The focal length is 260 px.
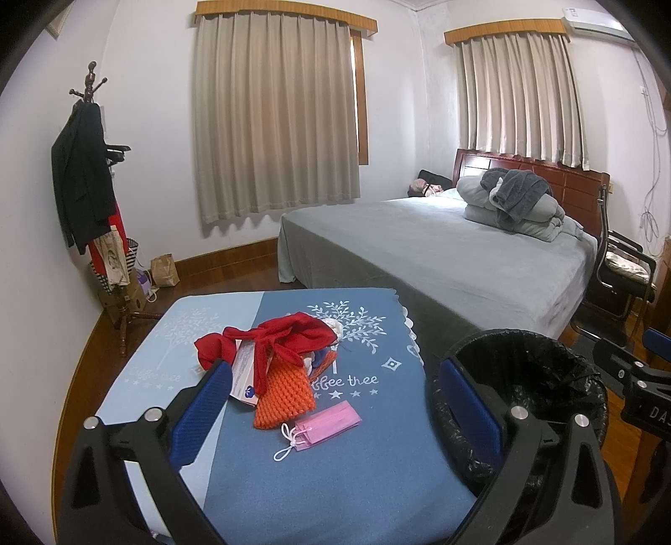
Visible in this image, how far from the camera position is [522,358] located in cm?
40.2

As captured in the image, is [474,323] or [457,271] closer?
[474,323]

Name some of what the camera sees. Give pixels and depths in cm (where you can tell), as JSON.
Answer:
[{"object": "blue-clothed table", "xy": [357, 474], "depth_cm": 24.3}, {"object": "red cloth", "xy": [273, 340], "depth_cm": 31.9}, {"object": "white printed packet", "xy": [243, 373], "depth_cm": 32.7}, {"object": "pink face mask", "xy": [327, 424], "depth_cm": 29.5}, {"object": "coat stand", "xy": [89, 85]}]

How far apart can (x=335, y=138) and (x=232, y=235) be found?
132.4 cm

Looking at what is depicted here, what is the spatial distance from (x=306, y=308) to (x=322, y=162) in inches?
78.59

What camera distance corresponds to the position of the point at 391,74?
2181 mm

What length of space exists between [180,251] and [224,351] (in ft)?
6.688

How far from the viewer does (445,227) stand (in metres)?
1.374

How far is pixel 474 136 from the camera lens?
2.121 m

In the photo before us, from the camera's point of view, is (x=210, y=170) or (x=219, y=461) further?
(x=210, y=170)

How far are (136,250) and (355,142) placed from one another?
2.150m

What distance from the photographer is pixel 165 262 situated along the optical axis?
5.980 ft

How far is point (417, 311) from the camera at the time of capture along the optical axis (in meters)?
0.803

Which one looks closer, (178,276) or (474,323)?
(474,323)

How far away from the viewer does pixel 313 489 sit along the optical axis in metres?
0.226

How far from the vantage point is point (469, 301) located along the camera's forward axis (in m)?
0.665

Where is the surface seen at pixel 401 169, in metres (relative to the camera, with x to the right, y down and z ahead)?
(0.789, -1.390, 2.771)

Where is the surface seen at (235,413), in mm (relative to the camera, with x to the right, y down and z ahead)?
(-147, 187, 324)
